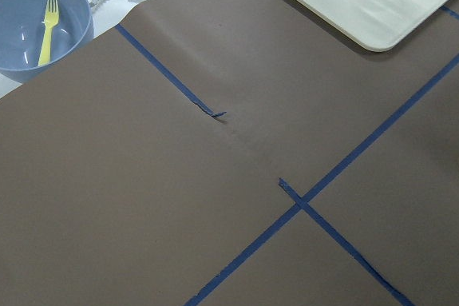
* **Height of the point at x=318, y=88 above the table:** 0.0 centimetres.
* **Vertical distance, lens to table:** 44.1 centimetres.
